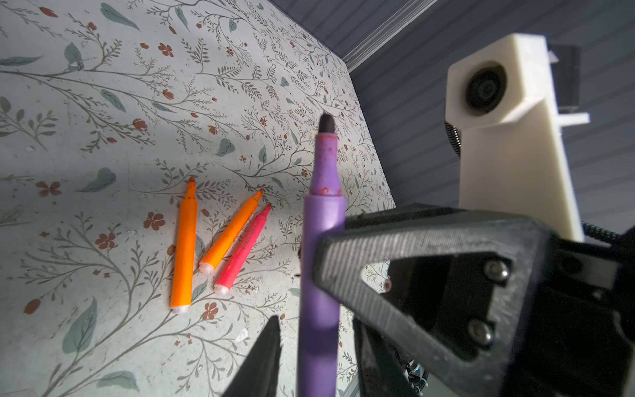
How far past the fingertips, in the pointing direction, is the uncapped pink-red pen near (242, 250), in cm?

The uncapped pink-red pen near (242, 250): 13.9 centimetres.

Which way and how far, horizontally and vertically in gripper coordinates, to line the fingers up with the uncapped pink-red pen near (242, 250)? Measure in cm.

Move the gripper 8.2 centimetres left and 7.4 centimetres down.

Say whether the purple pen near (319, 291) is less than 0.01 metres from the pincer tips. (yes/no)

no

